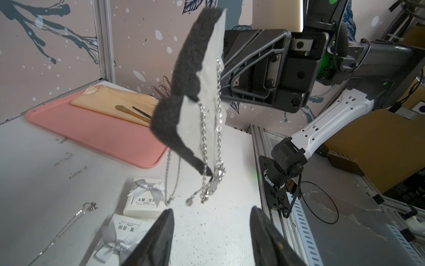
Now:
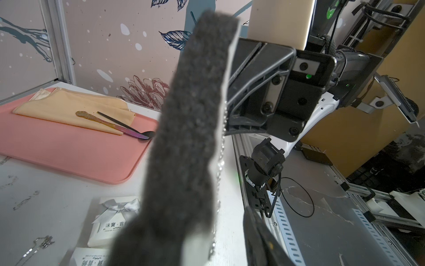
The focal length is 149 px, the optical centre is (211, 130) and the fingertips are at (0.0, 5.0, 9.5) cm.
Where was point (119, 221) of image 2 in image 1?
[148, 198]
